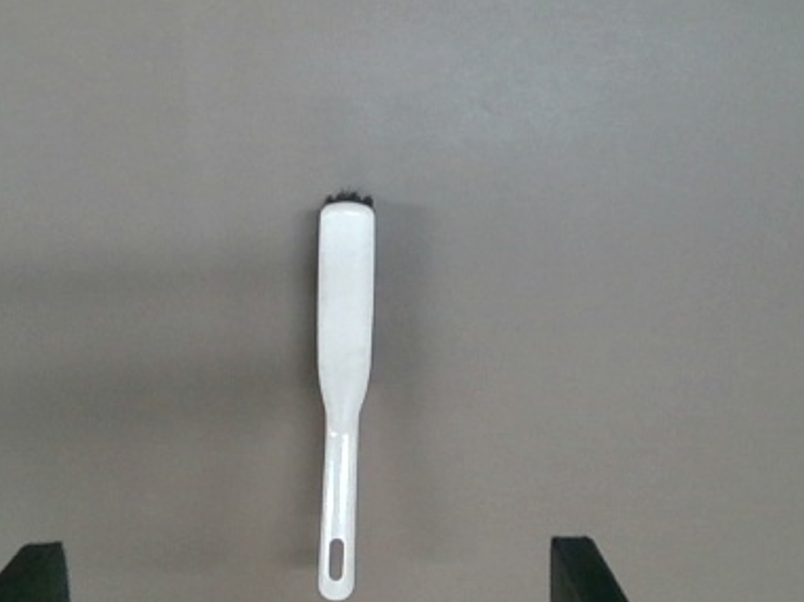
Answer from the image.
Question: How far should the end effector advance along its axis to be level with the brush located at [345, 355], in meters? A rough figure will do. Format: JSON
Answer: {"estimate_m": 0.41}

